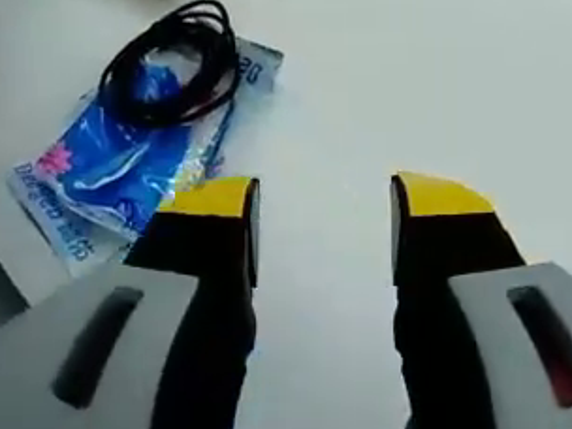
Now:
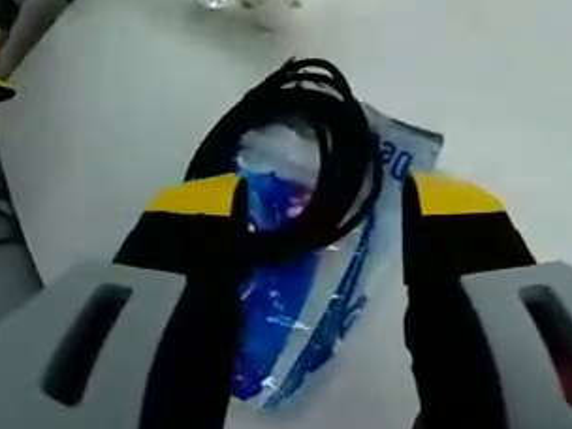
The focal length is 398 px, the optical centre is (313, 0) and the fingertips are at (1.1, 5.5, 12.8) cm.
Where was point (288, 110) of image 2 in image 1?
[180, 41]
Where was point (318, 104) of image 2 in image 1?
[204, 36]
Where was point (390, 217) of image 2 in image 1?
[243, 107]
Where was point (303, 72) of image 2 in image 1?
[198, 10]
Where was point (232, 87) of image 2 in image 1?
[139, 25]
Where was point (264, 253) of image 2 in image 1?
[143, 121]
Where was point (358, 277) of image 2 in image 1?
[219, 147]
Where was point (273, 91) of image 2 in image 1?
[173, 22]
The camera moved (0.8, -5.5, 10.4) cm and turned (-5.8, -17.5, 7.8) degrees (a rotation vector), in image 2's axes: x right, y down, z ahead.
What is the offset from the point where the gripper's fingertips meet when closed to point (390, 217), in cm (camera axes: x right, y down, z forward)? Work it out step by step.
Same point in image 1: (243, 107)
Lens distortion: too large to triangulate
Estimated depth: about 16.4 cm
Right of the camera: about 3.6 cm
Down from the camera: about 10.2 cm
From the fingertips = (right, down, depth) - fingertips = (3.6, 10.2, 16.4) - (1.1, 5.5, 12.8) = (2.5, 4.7, 3.6) cm
Would the fingertips close on that exact spot? no
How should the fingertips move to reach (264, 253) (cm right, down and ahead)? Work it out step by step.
Same point in image 1: (143, 121)
Lens distortion: too large to triangulate
Estimated depth: about 15.0 cm
Right of the camera: about -2.2 cm
Down from the camera: about 11.2 cm
From the fingertips = (right, down, depth) - fingertips = (-2.2, 11.2, 15.0) - (1.1, 5.5, 12.8) = (-3.3, 5.7, 2.2) cm
Would the fingertips close on that exact spot? no
